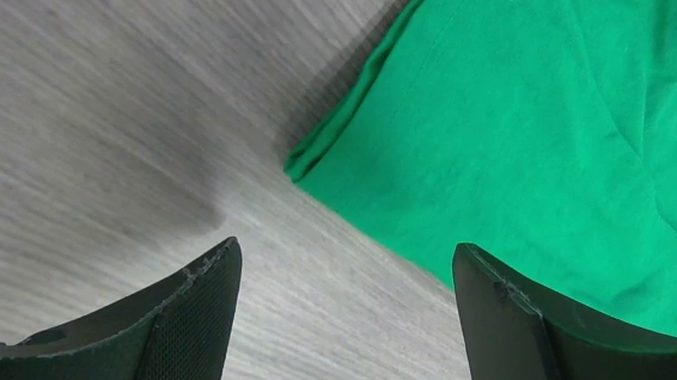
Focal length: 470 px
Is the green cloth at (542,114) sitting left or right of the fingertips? Right
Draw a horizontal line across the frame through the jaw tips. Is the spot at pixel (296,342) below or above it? Below
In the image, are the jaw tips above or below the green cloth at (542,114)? Below
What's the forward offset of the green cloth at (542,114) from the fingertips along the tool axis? 82 millimetres
